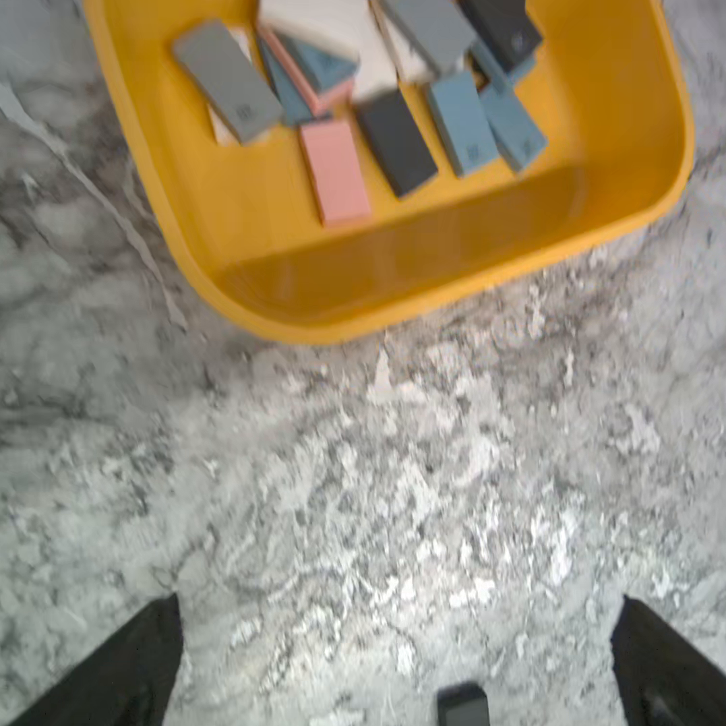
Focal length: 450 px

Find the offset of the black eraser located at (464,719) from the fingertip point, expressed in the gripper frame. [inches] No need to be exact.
right 1, down 6 and forward 2
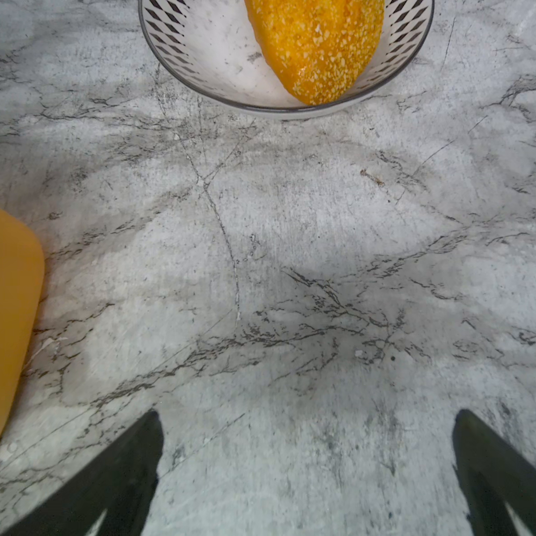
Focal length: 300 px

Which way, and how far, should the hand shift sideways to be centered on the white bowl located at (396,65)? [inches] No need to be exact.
right 2
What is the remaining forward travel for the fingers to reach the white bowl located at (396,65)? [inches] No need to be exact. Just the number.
7
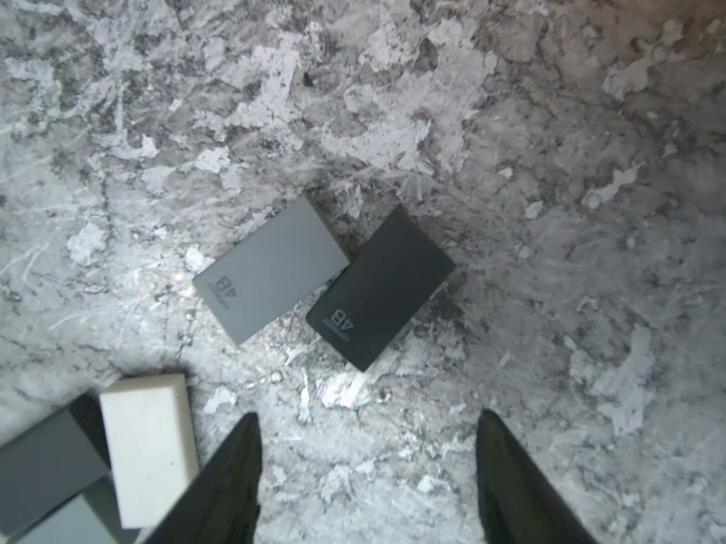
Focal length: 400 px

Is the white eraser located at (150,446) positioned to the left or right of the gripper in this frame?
left
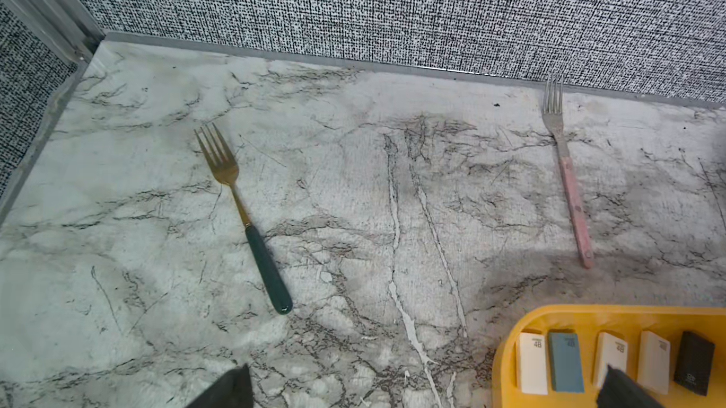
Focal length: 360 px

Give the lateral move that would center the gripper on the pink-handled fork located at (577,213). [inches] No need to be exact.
right 6
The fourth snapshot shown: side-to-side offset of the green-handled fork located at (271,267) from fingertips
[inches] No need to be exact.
left 5
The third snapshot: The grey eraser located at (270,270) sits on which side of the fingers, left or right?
left
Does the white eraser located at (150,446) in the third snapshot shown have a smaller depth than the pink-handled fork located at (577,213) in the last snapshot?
yes
